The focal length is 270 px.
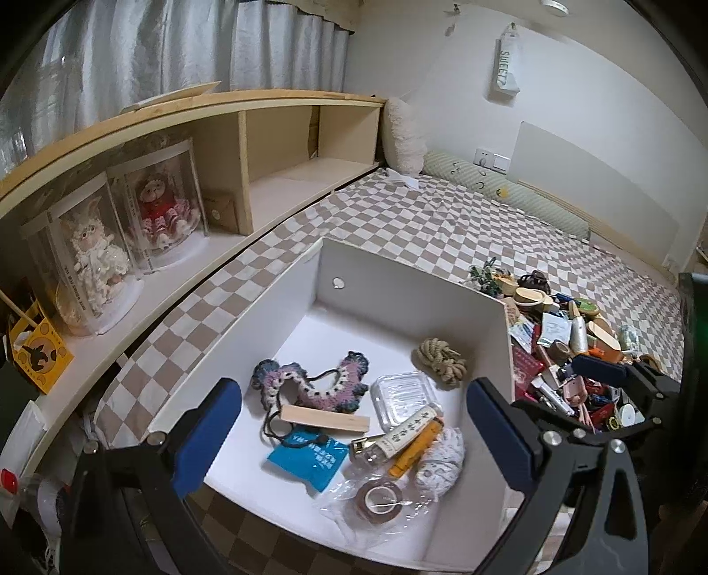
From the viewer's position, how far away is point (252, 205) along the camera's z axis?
0.617 m

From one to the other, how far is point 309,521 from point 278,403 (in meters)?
0.139

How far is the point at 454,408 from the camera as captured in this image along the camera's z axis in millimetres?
321

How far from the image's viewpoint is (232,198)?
0.449 m

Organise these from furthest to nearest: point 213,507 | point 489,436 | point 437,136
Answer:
point 437,136
point 213,507
point 489,436

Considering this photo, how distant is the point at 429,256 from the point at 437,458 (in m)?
0.465

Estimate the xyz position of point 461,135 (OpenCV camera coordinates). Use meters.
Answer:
(0.520, -0.790, 1.027)

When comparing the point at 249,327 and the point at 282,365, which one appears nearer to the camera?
the point at 249,327

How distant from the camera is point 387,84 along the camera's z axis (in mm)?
993

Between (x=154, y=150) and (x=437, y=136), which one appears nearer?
(x=154, y=150)

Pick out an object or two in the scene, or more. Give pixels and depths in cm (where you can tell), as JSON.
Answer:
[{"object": "wooden stick", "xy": [325, 418], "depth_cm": 26.6}, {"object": "bagged tape roll", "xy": [378, 502], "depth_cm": 20.3}, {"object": "orange tube", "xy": [416, 449], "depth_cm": 24.5}, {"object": "rope knot", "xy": [440, 362]}, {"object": "clear plastic box", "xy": [405, 396]}, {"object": "blue packet", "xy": [305, 458], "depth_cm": 23.5}]

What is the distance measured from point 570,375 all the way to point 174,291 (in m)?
0.663

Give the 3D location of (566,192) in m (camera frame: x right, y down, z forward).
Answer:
(1.046, -0.538, 0.932)

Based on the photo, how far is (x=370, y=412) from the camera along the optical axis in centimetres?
30.4

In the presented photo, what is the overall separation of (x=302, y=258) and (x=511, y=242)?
726mm

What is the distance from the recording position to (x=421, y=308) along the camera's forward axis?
36.4cm

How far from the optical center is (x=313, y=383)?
32.1 cm

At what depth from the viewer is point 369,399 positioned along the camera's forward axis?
1.038 ft
